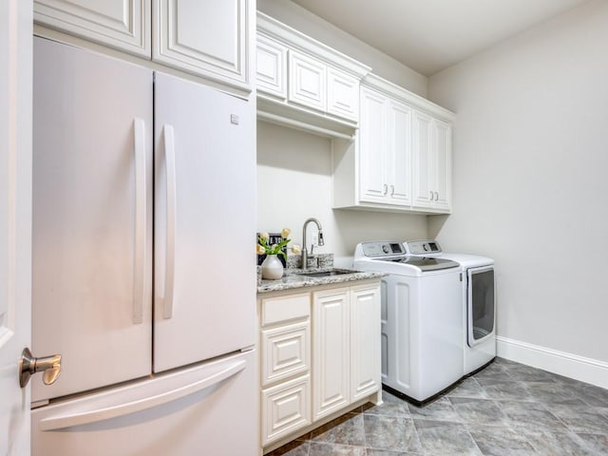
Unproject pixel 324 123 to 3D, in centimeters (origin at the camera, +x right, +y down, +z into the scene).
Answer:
(15, -76, 222)

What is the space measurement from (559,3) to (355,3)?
1.60 meters

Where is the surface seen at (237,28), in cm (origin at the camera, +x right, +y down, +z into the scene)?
(-29, -86, 131)

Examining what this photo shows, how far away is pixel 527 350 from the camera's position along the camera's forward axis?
2648 millimetres

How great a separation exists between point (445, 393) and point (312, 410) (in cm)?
111

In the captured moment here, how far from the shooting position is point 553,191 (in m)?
2.53

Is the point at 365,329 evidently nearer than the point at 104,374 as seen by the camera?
No

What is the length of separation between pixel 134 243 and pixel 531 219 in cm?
305

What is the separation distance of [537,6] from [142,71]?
118 inches

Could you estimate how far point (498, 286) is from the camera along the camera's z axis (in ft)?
9.41

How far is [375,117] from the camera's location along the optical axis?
245 centimetres

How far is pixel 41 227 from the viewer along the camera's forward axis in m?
0.88

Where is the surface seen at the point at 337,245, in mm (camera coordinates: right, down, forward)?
(292, 152, 2609)

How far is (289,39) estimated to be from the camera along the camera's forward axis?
1.86 m

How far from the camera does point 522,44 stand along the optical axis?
8.90 ft

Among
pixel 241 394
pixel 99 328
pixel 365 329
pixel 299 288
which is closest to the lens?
pixel 99 328

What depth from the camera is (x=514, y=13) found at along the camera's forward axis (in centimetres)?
246

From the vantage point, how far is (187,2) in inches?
46.4

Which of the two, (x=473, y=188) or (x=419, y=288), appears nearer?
(x=419, y=288)

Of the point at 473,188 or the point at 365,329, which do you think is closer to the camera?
the point at 365,329

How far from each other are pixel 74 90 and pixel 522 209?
3216 millimetres

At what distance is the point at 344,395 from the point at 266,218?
1260 millimetres

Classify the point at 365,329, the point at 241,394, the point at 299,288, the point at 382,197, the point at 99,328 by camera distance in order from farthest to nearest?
the point at 382,197 → the point at 365,329 → the point at 299,288 → the point at 241,394 → the point at 99,328
